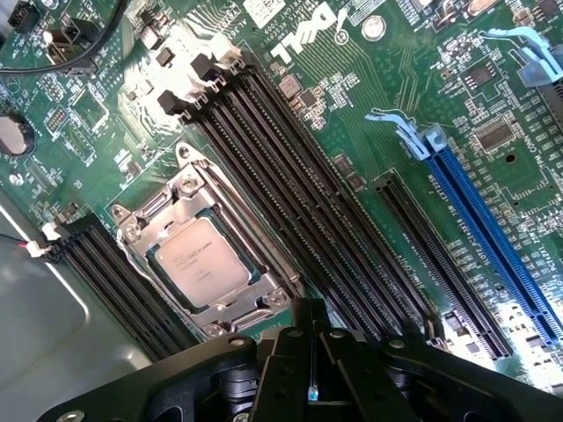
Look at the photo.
[request] What depth would a depth sensor at the camera report for pixel column 533, row 409?
[reply] 7.1 cm
[request] How far are pixel column 533, row 409 and the cpu at column 205, row 262 from each other?
[reply] 13.5 cm
[request] Tell me if the green motherboard at column 414, row 79 is nearer to the camera than 30 cm.
[reply] yes
[request] Tell me how far into the scene the cpu at column 205, row 262 sits, measured from the camera.
[reply] 17.0 cm
[request] Judging from the image, how far is the green motherboard at column 414, row 79 from the socket at column 133, row 229?
[reply] 14.9 cm
